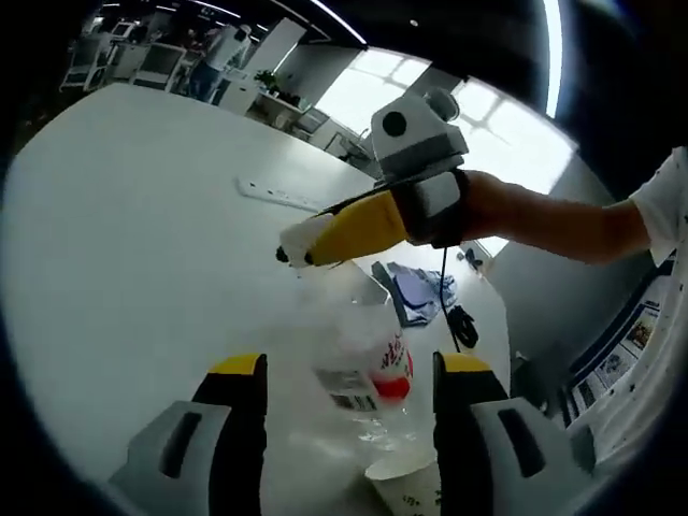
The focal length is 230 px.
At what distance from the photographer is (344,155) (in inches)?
117.11

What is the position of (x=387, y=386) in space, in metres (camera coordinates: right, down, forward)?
(0.021, 0.075, 0.112)

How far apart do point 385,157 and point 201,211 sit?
0.208 meters

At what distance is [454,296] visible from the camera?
0.576 meters

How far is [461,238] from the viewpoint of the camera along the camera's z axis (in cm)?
20.7

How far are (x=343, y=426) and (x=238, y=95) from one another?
312.2 cm

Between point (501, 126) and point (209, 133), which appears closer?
point (209, 133)

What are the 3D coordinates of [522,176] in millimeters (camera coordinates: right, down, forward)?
(1883, -853, 1833)

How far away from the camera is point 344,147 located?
9.378 feet

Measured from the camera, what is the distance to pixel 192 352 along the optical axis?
116 millimetres

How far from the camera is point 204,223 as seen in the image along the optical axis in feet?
0.684

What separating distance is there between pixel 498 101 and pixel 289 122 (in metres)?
2.917

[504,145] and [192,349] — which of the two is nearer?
[192,349]

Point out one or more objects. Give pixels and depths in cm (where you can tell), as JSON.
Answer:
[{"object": "table", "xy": [118, 246]}, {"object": "flat white strip", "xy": [282, 196], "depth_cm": 37.3}, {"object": "water bottle", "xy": [360, 349]}, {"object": "paper cup", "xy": [414, 492]}, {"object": "blue cloth", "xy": [414, 292], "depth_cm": 40.0}]

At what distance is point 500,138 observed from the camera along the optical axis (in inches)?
77.34

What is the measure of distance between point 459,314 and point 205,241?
0.523 m

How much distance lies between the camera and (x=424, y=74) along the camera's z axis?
2.460 meters
